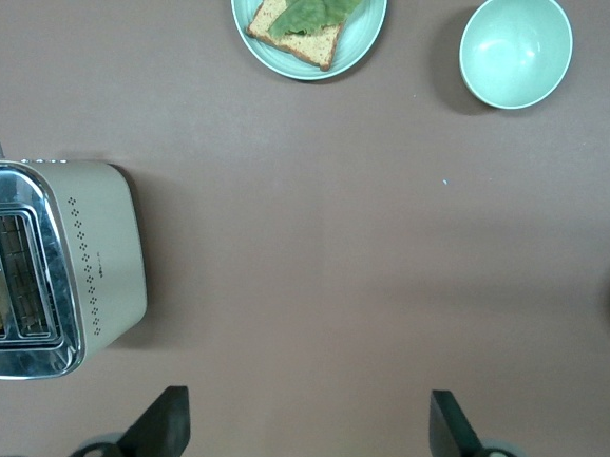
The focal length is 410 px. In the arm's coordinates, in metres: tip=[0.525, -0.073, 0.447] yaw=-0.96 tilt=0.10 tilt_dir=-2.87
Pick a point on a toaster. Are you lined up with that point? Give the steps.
Toaster: pixel (71, 292)
Where the gripper would land: (339, 243)
Gap right in the picture ≈ -0.295 m
Gap up in the picture ≈ -0.023 m
Picture right, in the arm's axes = (cos(yaw), sin(yaw)) = (cos(-0.96), sin(-0.96)) = (0.574, -0.819)
Picture up, in the arm's axes = (-sin(yaw), cos(yaw)) = (0.819, 0.574)
Move = gap right * picture right + gap up * picture up = -0.295 * (0.574, -0.819) + (-0.023) * (0.819, 0.574) = (-0.188, 0.228) m
Goal = tip + move = (0.525, -0.073) + (-0.188, 0.228) = (0.337, 0.155) m
Distance to move = sqrt((-0.188)^2 + 0.228^2) = 0.296 m
Lined up (within 0.02 m)? 0.296 >= 0.02, so no
